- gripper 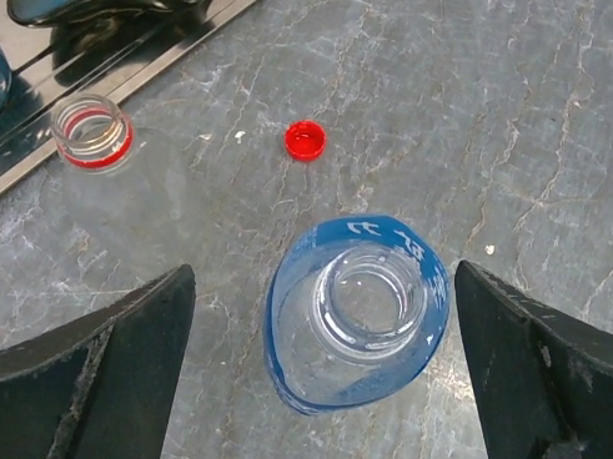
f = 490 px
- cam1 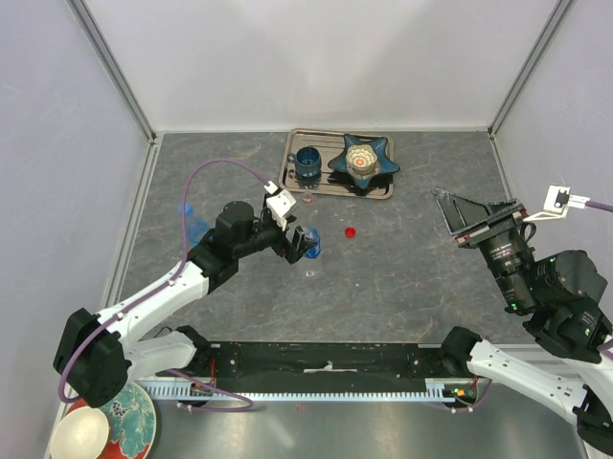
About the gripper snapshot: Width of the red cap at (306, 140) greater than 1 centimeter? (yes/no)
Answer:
yes
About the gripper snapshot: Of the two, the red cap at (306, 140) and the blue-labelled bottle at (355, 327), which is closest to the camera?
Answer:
blue-labelled bottle
